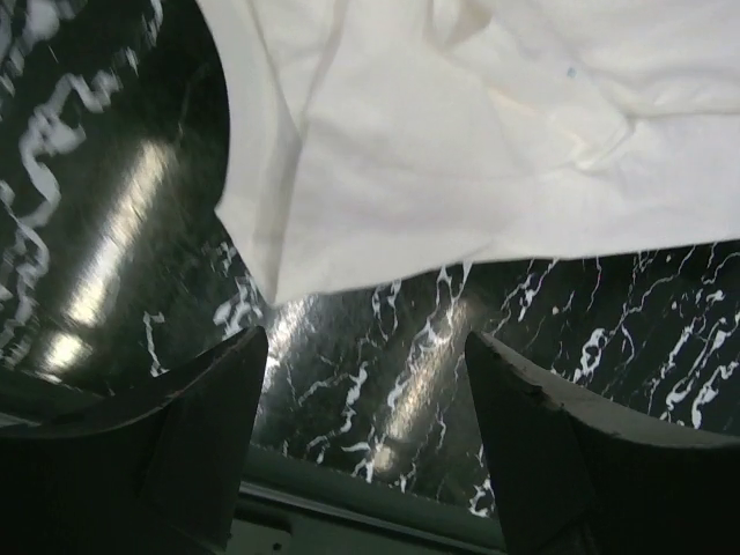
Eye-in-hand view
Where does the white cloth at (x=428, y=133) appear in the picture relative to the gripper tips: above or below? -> above
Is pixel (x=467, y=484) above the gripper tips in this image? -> no
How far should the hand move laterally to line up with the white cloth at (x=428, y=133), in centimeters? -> right 3.9 centimeters
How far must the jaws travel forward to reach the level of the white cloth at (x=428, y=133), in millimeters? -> 193 millimeters
